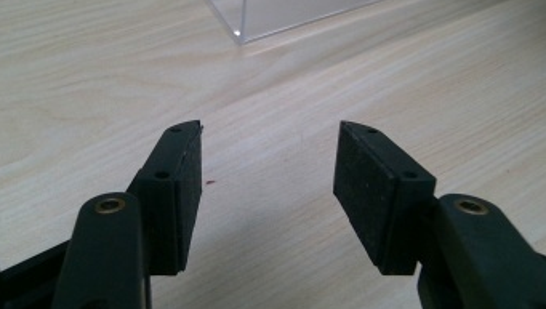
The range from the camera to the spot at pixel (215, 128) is 15.4 centimetres.
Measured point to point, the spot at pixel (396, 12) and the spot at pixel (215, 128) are 13.6 centimetres apart.
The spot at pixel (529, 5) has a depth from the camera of 23.2 centimetres.
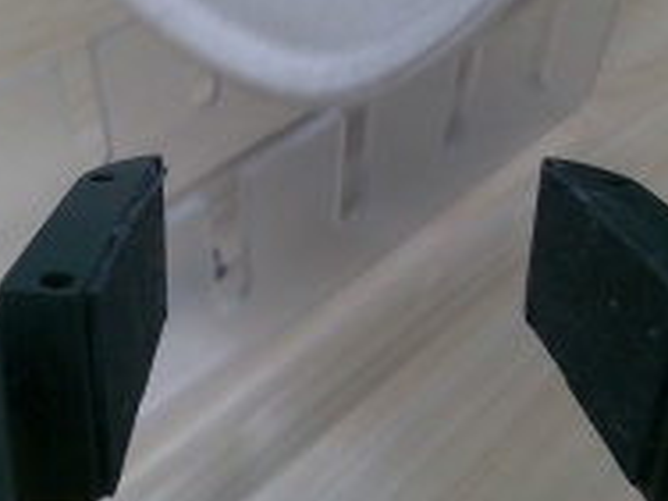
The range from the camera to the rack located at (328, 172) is 18.5 centimetres.
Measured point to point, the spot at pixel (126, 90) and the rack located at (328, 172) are 7.0 centimetres apart.
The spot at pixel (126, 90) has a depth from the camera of 21.5 centimetres.
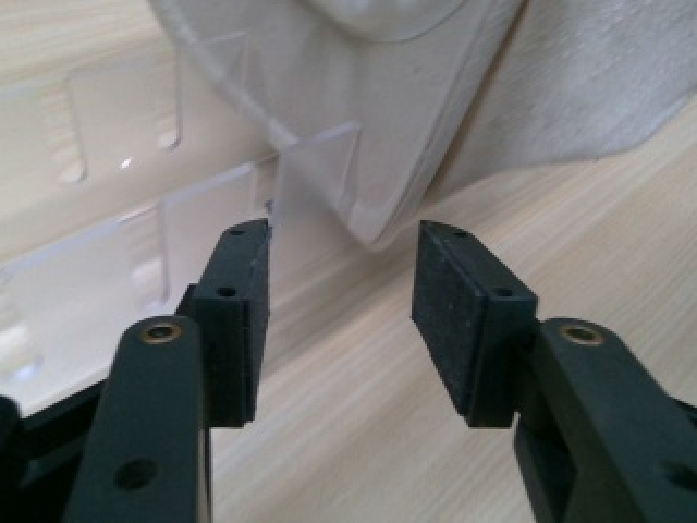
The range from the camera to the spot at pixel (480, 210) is 23.6 centimetres.
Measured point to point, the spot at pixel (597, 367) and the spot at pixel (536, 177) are 20.8 centimetres apart.
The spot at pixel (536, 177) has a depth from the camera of 25.9 centimetres.
